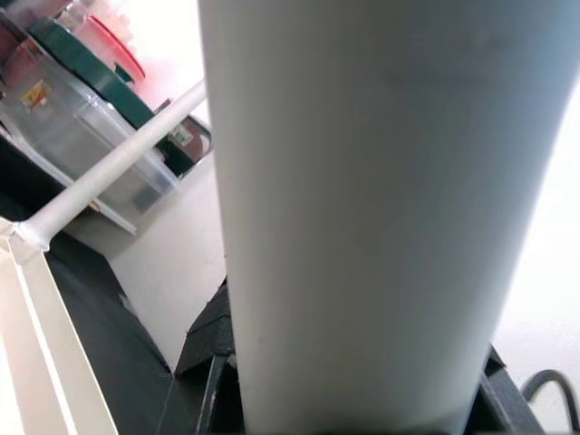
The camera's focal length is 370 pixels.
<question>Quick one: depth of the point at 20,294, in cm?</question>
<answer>40.3 cm</answer>
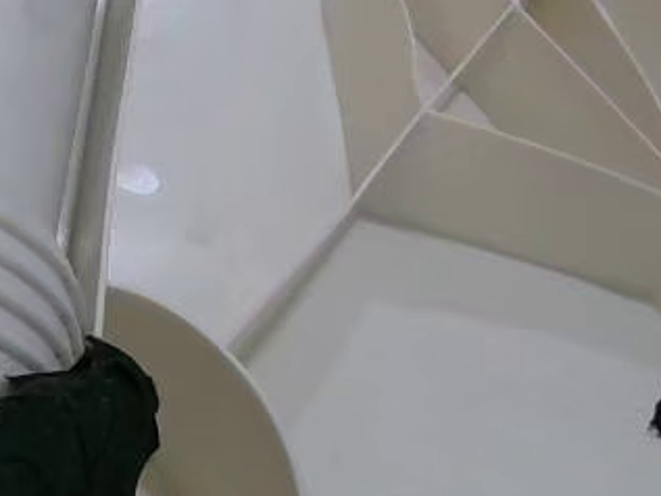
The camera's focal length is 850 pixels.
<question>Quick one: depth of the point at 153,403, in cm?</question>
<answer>9.1 cm</answer>
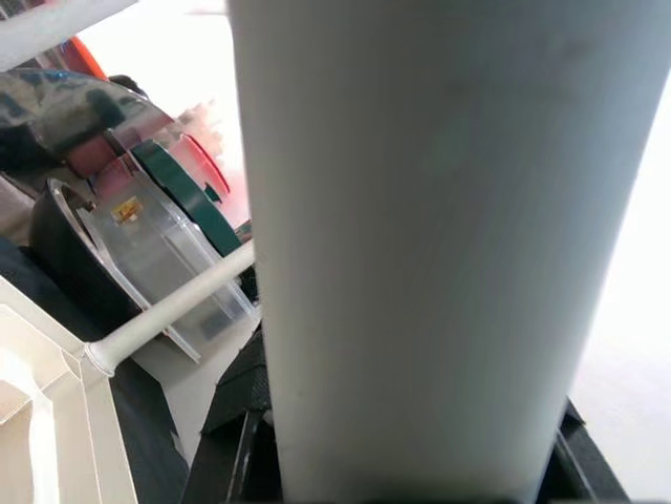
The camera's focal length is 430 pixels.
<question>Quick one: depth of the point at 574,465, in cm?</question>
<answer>6.2 cm</answer>
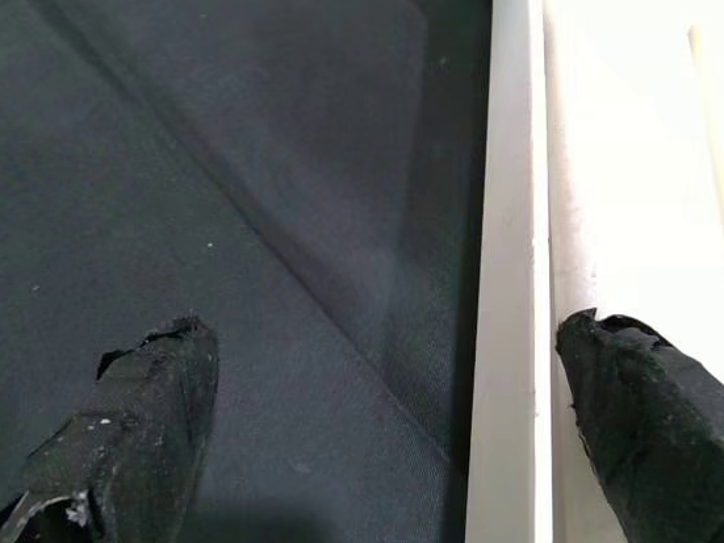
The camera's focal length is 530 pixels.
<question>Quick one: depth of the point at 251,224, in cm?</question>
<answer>16.4 cm</answer>
